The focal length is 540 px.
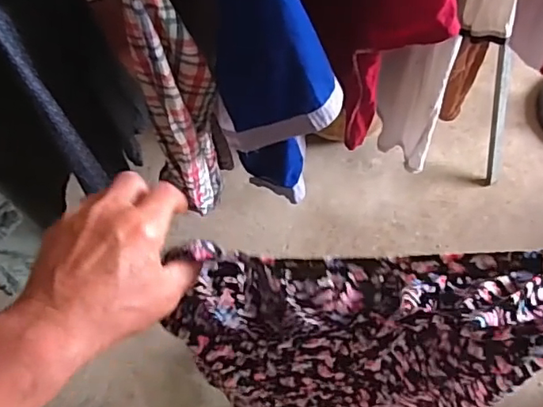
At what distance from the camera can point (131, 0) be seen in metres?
0.515

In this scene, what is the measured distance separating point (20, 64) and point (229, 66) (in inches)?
8.35

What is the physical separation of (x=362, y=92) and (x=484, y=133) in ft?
3.299

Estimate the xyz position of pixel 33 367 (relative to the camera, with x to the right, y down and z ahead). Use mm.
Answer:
(-128, 89, 300)

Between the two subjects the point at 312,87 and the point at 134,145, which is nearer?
the point at 312,87

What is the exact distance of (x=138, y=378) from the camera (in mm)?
1386

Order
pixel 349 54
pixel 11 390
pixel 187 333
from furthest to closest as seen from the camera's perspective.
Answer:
pixel 349 54
pixel 187 333
pixel 11 390

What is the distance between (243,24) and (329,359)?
35.5 cm

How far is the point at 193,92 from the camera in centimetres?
64.6

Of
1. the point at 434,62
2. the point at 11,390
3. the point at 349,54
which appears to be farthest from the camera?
the point at 434,62

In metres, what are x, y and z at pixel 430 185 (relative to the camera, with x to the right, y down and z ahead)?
(0.490, -0.056, 1.618)

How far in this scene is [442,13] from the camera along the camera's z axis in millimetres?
580

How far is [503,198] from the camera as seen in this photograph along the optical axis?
154.1 cm

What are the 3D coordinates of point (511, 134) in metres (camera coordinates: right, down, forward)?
(0.805, -0.231, 1.748)

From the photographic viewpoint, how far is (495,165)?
1563 millimetres

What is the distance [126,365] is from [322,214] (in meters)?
0.674

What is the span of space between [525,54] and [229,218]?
0.936 m

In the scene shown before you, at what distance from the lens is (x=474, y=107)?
1765mm

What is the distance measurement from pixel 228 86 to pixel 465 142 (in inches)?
47.29

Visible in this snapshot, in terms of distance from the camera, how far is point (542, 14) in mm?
919

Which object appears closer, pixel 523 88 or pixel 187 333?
pixel 187 333

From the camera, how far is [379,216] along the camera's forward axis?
1587mm

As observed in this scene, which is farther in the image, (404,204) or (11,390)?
(404,204)
